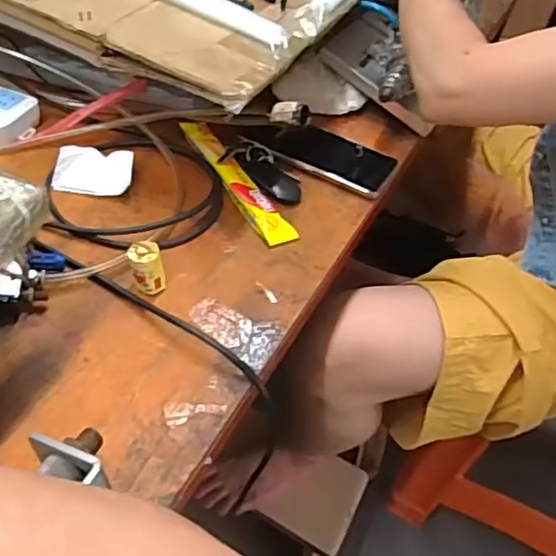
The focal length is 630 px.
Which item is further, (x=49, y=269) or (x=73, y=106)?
(x=73, y=106)

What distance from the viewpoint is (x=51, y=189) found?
580 millimetres

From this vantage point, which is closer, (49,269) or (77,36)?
(49,269)

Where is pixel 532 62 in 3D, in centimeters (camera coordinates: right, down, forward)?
(22.5, -19.3, 57.1)

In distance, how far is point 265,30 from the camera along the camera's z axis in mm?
591

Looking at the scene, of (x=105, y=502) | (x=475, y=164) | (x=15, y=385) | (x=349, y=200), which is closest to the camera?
(x=105, y=502)

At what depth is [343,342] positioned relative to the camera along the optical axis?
25.27 inches

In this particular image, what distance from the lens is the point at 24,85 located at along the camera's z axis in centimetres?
64.7

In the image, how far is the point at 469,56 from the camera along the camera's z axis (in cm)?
58.2

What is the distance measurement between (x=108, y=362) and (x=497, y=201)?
29.98 inches

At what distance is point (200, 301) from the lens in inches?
20.32

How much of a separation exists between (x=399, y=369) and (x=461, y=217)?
1.571ft

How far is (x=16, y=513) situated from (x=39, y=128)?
58.2 cm

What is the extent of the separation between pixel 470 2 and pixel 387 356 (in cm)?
52.4

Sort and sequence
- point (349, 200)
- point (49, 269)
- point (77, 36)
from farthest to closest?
1. point (349, 200)
2. point (77, 36)
3. point (49, 269)

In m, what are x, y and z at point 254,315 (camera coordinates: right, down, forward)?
(-0.020, 0.029, 0.520)

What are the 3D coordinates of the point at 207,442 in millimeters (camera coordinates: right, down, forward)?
(-49, 111, 438)

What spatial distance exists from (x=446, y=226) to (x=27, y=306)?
755 mm

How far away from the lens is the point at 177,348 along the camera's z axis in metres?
0.48

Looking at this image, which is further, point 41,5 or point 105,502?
point 41,5

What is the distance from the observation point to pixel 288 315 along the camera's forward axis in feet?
1.71

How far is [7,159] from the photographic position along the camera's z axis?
60.4 centimetres

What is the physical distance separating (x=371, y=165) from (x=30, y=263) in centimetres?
43.0
